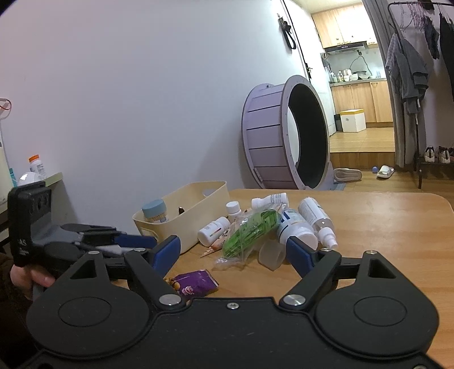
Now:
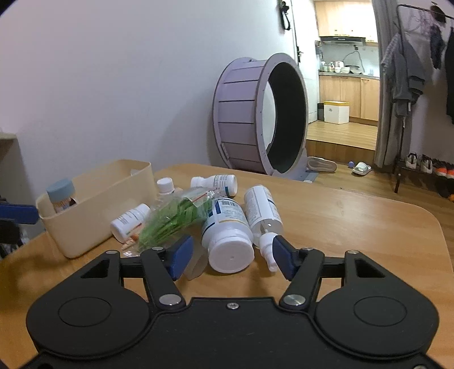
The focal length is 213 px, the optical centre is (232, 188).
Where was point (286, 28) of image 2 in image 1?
[292, 48]
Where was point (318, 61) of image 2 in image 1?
[327, 73]
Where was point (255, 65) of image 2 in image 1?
[274, 91]
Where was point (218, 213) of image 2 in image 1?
[288, 218]
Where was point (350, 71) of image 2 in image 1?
[359, 78]
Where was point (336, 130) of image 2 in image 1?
[356, 139]
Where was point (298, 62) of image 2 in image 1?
[309, 78]
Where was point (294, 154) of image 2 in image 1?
[321, 169]
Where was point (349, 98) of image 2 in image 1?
[362, 105]
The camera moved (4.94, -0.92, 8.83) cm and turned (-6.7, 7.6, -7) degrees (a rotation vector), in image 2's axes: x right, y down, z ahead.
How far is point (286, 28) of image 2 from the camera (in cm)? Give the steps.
Same point in image 1: (292, 48)
Lens distortion: too large to triangulate
Depth by eye: about 171.5 cm
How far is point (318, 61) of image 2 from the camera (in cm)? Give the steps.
Same point in image 1: (327, 73)
Lens distortion: too large to triangulate
Depth by eye: about 272.6 cm
